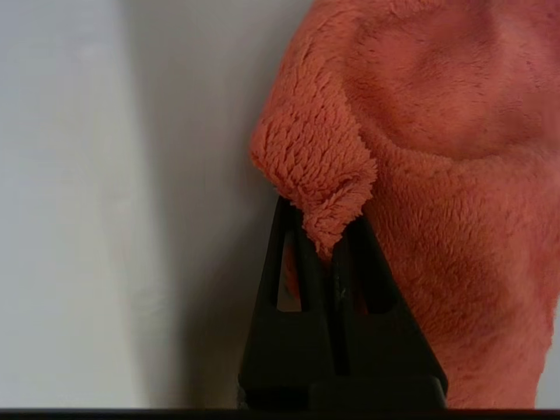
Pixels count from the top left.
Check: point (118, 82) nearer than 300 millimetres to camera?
Yes
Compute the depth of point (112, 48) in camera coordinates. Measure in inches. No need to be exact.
6 inches
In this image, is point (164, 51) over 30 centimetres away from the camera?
No
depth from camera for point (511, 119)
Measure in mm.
142 millimetres
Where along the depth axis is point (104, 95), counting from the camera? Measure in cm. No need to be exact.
14 centimetres
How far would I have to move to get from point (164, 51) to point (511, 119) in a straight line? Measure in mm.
131 millimetres
